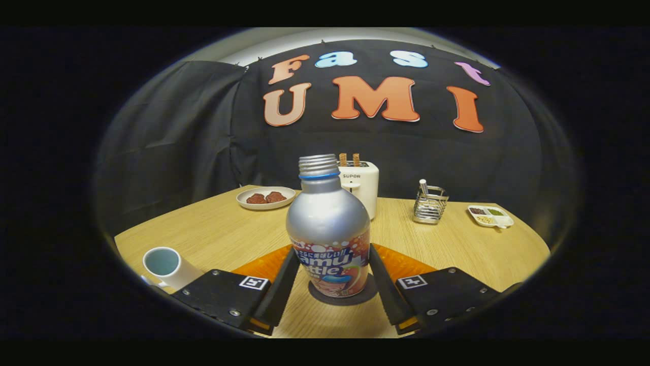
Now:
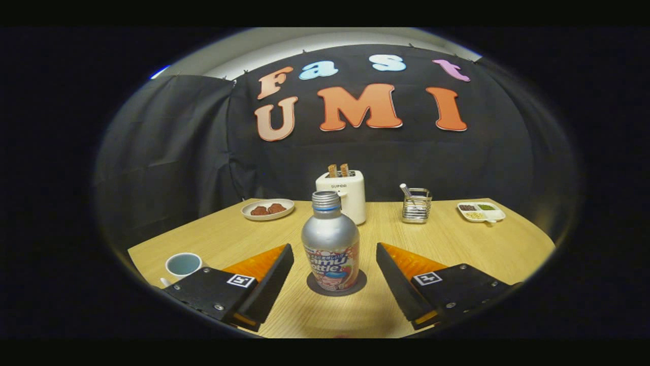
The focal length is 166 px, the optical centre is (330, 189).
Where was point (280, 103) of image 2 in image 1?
[292, 89]
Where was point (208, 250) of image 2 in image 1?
[194, 242]
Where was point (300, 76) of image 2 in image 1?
[316, 64]
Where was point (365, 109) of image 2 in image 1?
[382, 100]
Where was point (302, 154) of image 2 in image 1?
[309, 141]
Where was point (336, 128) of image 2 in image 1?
[349, 116]
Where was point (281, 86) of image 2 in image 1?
[294, 72]
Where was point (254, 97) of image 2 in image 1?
[264, 82]
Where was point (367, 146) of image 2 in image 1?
[381, 138]
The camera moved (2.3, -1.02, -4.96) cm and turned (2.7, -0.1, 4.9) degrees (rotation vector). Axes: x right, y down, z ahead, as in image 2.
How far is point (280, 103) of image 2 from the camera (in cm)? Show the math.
In image 1: (292, 89)
Lens distortion: too large to triangulate
Depth ≈ 76.9 cm
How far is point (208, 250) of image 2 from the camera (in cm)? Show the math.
In image 1: (194, 242)
Lens distortion: too large to triangulate
Depth ≈ 33.3 cm
